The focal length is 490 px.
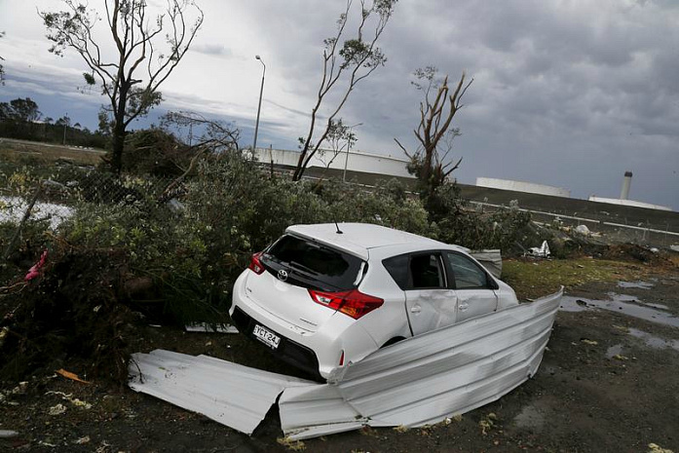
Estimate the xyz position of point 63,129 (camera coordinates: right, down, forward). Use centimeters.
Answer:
(-2836, -1002, 5056)

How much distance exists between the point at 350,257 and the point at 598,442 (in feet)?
8.70

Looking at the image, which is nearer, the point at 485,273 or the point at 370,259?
the point at 370,259

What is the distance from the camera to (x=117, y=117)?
695 inches

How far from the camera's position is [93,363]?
4.27m

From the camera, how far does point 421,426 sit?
4.10 metres

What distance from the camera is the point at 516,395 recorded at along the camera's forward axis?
4.98 m

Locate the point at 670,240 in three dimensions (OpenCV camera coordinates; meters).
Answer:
(16.53, 0.68, 24.53)

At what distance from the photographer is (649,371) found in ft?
19.9

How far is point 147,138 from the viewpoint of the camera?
645 inches

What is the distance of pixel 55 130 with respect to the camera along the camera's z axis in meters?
50.5

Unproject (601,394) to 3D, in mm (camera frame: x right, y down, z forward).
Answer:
(2782, 1779, 5219)

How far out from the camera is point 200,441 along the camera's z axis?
3541 mm

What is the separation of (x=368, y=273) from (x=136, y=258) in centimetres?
280

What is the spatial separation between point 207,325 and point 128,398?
5.53 feet

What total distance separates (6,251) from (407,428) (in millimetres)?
4054

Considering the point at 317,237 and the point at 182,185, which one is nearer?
the point at 317,237

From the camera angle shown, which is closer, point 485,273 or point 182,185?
point 485,273

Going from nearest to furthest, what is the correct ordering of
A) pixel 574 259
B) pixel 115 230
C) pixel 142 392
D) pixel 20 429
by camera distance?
pixel 20 429 < pixel 142 392 < pixel 115 230 < pixel 574 259

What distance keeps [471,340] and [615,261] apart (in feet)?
51.0

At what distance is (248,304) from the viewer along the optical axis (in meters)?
4.70

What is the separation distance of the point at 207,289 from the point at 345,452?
115 inches

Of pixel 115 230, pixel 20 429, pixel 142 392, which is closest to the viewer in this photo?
pixel 20 429
